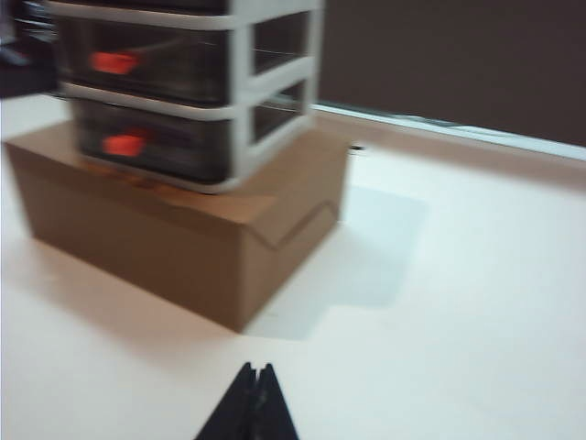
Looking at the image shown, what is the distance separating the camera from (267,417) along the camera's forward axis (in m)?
0.080

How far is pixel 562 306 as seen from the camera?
0.334m

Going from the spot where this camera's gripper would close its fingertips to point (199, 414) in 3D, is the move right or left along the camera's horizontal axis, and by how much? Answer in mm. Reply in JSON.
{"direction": "left", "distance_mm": 48}

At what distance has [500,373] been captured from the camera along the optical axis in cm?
27.6

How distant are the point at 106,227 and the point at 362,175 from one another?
307mm

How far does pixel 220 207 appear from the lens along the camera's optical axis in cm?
26.0

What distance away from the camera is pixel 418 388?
0.263 meters

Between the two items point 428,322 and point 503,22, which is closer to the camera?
point 428,322

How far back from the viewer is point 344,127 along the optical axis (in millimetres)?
660

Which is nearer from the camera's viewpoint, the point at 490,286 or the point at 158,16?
the point at 158,16

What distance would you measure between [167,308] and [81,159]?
0.421 ft

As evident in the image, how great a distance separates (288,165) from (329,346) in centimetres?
13.5

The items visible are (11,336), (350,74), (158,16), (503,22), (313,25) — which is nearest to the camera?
(158,16)

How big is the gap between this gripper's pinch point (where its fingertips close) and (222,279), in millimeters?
181

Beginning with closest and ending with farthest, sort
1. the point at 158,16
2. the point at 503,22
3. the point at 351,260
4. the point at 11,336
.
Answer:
the point at 158,16 < the point at 11,336 < the point at 351,260 < the point at 503,22

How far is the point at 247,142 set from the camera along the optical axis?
0.914 ft

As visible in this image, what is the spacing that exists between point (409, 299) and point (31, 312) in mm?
283

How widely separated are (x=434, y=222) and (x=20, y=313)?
371 mm

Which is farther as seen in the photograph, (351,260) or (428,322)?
(351,260)

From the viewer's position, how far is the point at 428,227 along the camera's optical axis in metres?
0.423

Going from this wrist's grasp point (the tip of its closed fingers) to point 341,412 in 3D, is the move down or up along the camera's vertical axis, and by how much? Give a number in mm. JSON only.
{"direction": "down", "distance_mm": 77}

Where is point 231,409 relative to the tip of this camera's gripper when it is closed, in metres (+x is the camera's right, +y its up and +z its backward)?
(-0.004, 0.000, 0.014)

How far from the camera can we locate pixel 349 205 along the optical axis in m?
0.453

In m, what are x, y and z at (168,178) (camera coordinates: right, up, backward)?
(-0.086, 0.027, -0.277)

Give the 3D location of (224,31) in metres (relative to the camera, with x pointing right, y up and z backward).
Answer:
(-0.039, 0.101, -0.225)

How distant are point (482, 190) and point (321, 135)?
0.789 feet

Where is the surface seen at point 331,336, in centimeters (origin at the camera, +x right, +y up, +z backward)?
(2.4, -8.3, -29.4)
